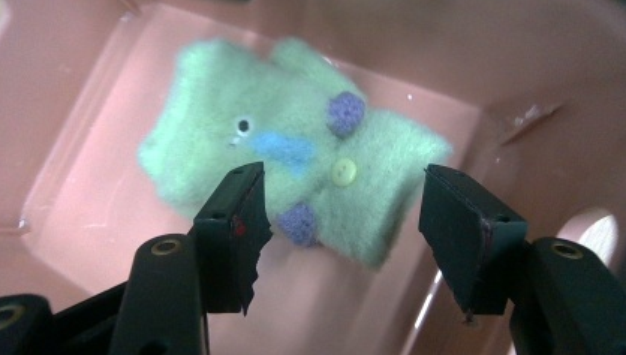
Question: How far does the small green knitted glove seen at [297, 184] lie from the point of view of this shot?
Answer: Approximately 123 millimeters

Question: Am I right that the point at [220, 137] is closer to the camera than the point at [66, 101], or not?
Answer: Yes

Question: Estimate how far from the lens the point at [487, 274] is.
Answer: Approximately 72 millimeters

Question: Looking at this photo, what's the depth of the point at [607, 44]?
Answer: Approximately 85 millimeters

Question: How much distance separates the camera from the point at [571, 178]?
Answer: Approximately 101 millimeters

